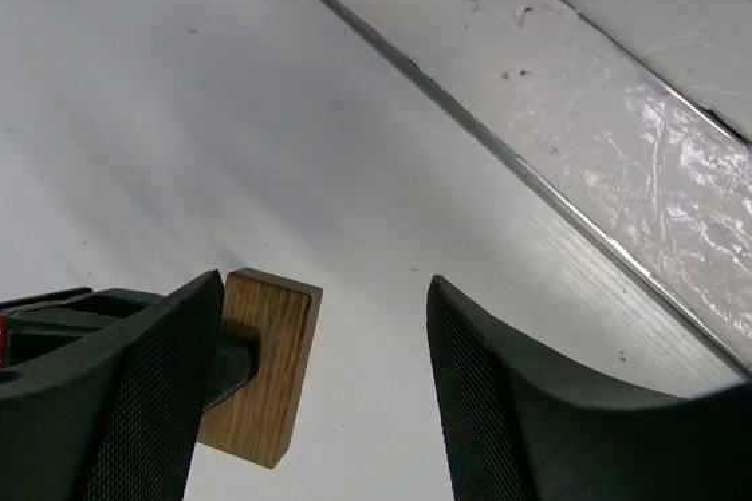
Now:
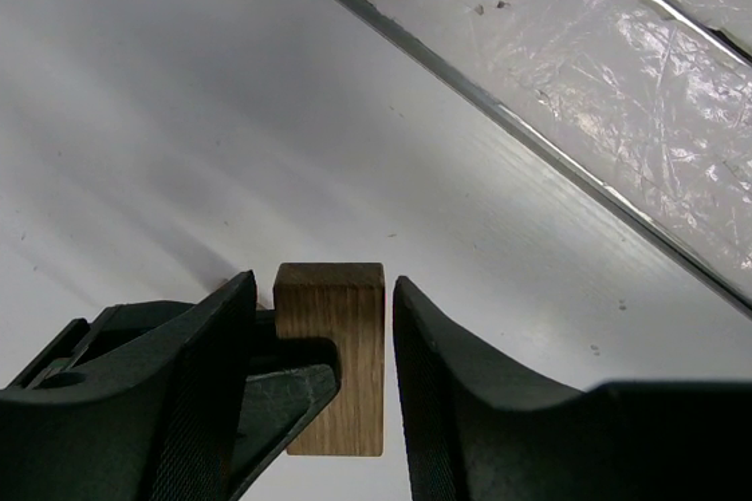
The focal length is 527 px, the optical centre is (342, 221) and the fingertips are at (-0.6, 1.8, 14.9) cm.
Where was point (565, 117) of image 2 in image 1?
[573, 172]
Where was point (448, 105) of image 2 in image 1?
[473, 154]
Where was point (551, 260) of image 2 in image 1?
[557, 306]
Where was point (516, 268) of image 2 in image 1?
[524, 311]
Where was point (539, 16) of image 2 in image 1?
[555, 85]
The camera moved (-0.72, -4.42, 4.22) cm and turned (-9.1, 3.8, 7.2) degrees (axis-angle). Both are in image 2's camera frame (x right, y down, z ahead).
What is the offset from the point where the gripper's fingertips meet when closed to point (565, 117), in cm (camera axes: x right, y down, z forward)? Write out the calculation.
In image 1: (573, 172)
Lens distortion: small
With the camera's turn undone = (573, 172) rotated by (9.1, -3.8, -7.2) degrees = (526, 61)
Parallax in y = 61 − 117 = -56 px
Pixels from centre = 61 − 221 = -160 px
Depth = (focal length × move down − pixels from centre × move ahead) / parallax = (527 × (-4.42) − (-160) × 4.22) / (-56) = (-2329.34 − (-675.2)) / (-56) = -1654.14 / (-56) = 29.5 cm
Right of the camera = (x − centre x) × depth / focal length = (565 − 342) × 29.5 / 527 = 12.5 cm
Down from the camera = (y − centre y) × depth / focal length = (117 − 221) × 29.5 / 527 = -5.8 cm
From the fingertips = (right, down, depth) − fingertips = (12.5, -5.8, 29.5) − (-0.6, 1.8, 14.9) = (13.1, -7.6, 14.6) cm
Is that point where the fingertips would close? no
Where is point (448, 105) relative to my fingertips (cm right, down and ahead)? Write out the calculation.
In image 1: (473, 154)
Lens distortion: small
With the camera's turn undone = (473, 154) rotated by (9.1, -3.8, -7.2) degrees = (426, 54)
Parallax in y = 54 − 105 = -51 px
Pixels from centre = 54 − 221 = -167 px
Depth = (focal length × move down − pixels from centre × move ahead) / parallax = (527 × (-4.42) − (-167) × 4.22) / (-51) = (-2329.34 − (-704.74)) / (-51) = -1624.6 / (-51) = 31.9 cm
Right of the camera = (x − centre x) × depth / focal length = (448 − 342) × 31.9 / 527 = 6.4 cm
Down from the camera = (y − centre y) × depth / focal length = (105 − 221) × 31.9 / 527 = -7.0 cm
From the fingertips = (right, down, depth) − fingertips = (6.4, -7.0, 31.9) − (-0.6, 1.8, 14.9) = (7.0, -8.8, 17.0) cm
Is that point where the fingertips would close? no
